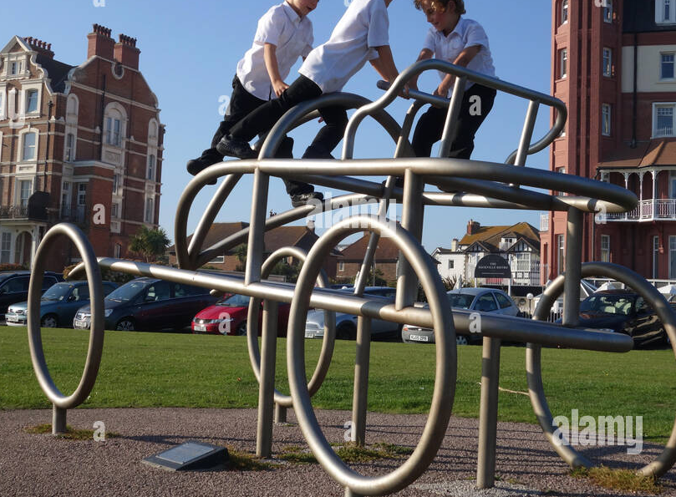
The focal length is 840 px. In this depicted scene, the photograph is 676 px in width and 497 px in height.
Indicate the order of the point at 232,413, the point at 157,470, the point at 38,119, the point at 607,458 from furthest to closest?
1. the point at 38,119
2. the point at 232,413
3. the point at 607,458
4. the point at 157,470

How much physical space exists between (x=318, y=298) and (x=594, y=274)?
1689mm

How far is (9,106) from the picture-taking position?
176ft

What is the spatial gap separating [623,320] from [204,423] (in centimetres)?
1468

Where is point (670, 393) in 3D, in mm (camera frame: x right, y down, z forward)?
(3385, 1480, 8439)

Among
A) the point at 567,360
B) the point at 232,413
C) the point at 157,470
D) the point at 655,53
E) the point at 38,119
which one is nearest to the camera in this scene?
the point at 157,470

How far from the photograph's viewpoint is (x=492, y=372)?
3.55 meters

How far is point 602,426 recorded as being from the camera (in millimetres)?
5881

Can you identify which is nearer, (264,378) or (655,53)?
(264,378)

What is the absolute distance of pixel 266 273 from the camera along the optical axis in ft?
19.6

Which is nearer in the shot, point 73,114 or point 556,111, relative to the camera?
point 556,111

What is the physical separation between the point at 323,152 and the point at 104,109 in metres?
52.5

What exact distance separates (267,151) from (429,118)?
100 cm

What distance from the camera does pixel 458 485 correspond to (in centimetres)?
401

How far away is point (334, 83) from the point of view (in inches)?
171

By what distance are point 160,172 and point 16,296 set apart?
3588 centimetres

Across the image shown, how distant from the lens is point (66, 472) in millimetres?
4014

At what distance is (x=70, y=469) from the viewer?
13.4 ft

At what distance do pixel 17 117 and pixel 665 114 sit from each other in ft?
126

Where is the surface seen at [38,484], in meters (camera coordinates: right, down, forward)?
(-1.34, 1.06, 3.76)

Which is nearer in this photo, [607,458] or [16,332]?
[607,458]

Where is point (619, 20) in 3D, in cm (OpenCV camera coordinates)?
(1370, -1109, 4049)

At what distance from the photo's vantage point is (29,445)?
15.3 feet
